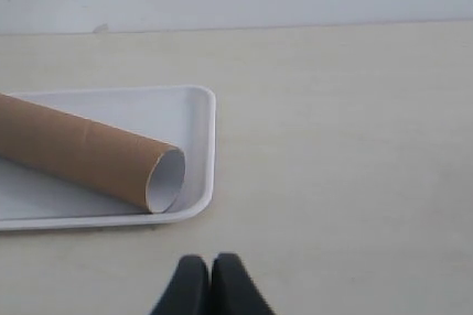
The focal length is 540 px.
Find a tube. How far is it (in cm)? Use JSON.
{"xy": [50, 142], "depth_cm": 41.3}
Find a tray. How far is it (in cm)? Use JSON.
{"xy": [27, 201], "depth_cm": 42.7}
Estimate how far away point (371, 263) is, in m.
0.347
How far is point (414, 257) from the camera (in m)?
0.349
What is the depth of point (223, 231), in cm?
38.3
